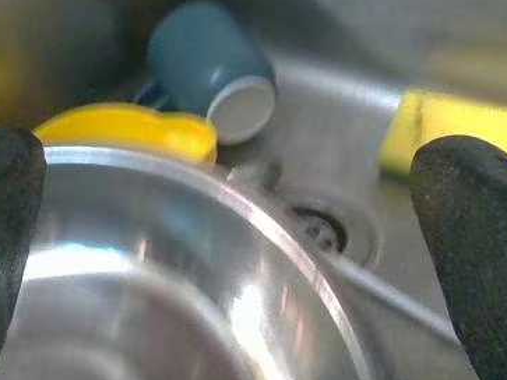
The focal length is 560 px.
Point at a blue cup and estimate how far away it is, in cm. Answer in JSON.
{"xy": [215, 76], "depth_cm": 39.7}
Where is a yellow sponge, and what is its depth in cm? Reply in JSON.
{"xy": [429, 115], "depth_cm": 40.2}
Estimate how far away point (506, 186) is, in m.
0.076
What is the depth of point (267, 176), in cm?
38.6
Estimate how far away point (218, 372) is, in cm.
13.7
